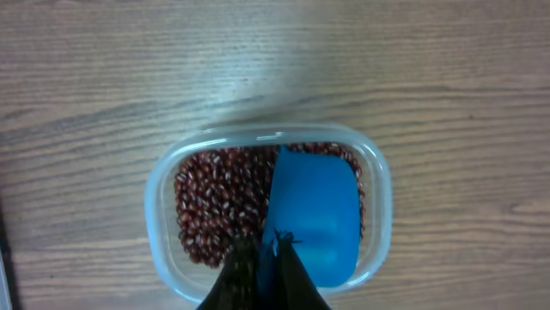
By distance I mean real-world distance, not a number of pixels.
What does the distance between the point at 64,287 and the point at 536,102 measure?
46.6cm

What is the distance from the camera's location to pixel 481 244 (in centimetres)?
27.9

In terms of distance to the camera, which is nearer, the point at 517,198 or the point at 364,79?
the point at 364,79

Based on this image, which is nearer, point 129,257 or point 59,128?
point 59,128

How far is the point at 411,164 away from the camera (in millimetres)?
258

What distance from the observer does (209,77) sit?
231 mm

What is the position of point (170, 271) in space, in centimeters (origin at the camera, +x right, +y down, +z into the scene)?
(-6.7, 7.7, 18.1)

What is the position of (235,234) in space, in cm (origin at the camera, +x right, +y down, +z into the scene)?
(-2.6, 5.6, 19.5)

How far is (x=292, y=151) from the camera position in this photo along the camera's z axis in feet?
0.608

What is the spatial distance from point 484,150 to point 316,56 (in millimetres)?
184

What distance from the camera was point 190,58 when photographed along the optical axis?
0.227m

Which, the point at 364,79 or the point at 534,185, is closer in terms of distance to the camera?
the point at 364,79

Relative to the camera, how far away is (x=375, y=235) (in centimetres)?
19.6

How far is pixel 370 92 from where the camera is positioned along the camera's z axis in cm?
24.4

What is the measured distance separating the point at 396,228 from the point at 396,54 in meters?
0.161

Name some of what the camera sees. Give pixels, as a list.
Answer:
- blue scoop (313, 215)

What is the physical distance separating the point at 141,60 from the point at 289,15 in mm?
126

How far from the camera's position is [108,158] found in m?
0.234
